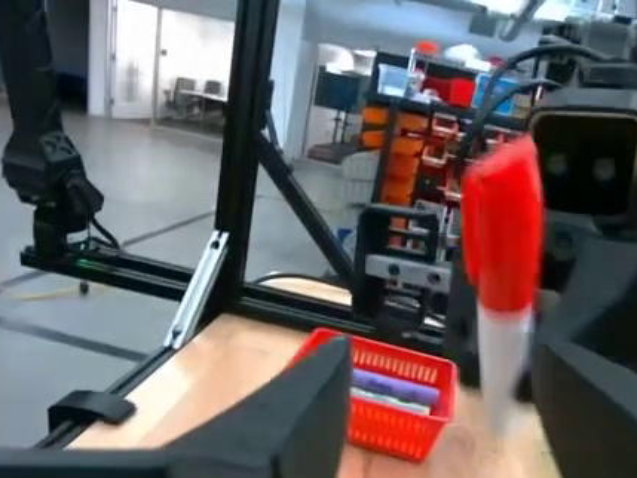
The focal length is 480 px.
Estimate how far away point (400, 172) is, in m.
2.510
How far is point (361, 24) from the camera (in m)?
4.564
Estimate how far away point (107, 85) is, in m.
5.087
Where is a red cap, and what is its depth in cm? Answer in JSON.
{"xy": [505, 254], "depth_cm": 10.7}
